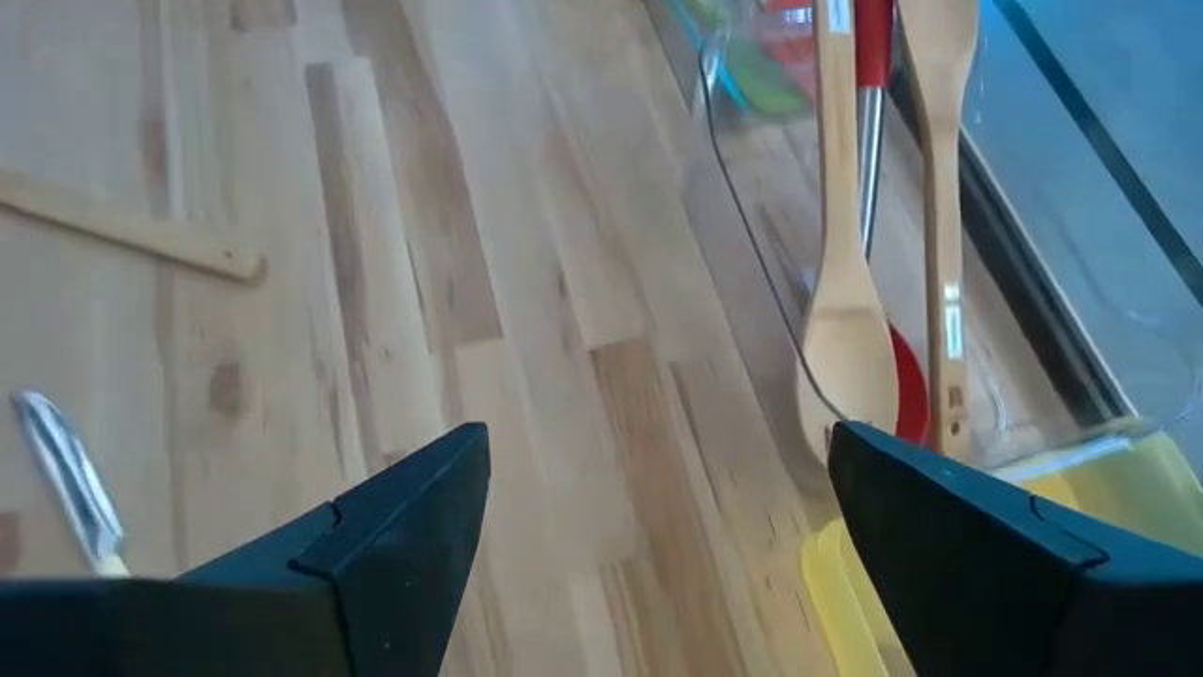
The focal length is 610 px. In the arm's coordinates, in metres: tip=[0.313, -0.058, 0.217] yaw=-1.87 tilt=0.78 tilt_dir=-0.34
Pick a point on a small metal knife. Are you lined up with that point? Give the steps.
Small metal knife: at (51, 439)
Spot straight below the gripper: (612, 554)
Gap right in the picture ≈ -0.293 m
Gap up in the picture ≈ 0.051 m
Picture right, in the arm's axes = (cos(yaw), sin(yaw)) = (cos(-1.87), sin(-1.87)) = (-0.295, -0.956)
Picture up, in the arm's axes = (-sin(yaw), cos(yaw)) = (0.956, -0.295)
Move = gap right · picture right + gap up · picture up = -0.293 · (-0.295, -0.956) + 0.051 · (0.956, -0.295) = (0.135, 0.265) m
Target = tip + move = (0.313, -0.058) + (0.135, 0.265) = (0.448, 0.207) m
Distance to move = √(0.135² + 0.265²) = 0.297 m
Lined up (within 0.02 m)? 0.297 ≥ 0.02, so no
